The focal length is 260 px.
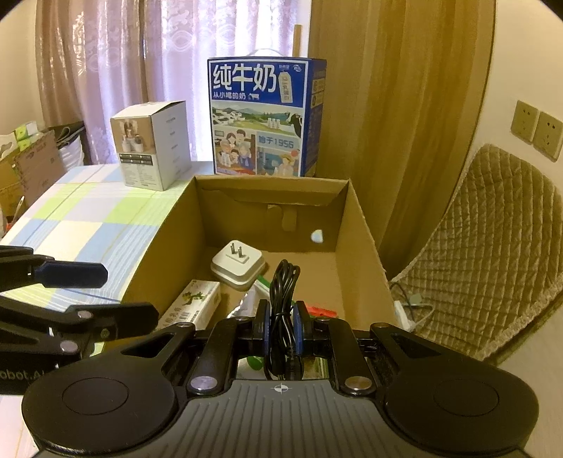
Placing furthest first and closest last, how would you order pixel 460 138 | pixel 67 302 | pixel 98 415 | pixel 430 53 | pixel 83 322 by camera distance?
1. pixel 460 138
2. pixel 430 53
3. pixel 67 302
4. pixel 83 322
5. pixel 98 415

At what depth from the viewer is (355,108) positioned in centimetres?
56.1

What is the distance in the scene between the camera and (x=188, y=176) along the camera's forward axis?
598mm

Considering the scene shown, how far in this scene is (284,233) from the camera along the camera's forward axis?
38.8 centimetres

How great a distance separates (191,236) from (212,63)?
1.202 ft

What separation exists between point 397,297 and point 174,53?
5.075ft

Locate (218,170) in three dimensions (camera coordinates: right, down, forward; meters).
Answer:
(-0.145, -0.173, 0.592)

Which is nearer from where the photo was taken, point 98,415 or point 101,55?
point 98,415

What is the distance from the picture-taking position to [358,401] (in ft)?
0.16

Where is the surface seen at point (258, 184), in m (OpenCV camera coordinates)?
(-0.028, -0.078, 0.336)

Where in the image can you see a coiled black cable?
[282,303]

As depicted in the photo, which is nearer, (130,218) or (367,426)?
(367,426)

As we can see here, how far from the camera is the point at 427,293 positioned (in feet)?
2.25

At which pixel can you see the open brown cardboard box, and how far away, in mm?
(362, 247), 269 mm

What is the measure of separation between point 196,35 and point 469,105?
131.7 cm

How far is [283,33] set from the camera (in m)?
1.03

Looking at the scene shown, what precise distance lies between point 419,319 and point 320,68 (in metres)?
0.68

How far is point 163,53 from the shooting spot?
41.01 inches

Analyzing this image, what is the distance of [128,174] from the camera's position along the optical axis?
0.54m
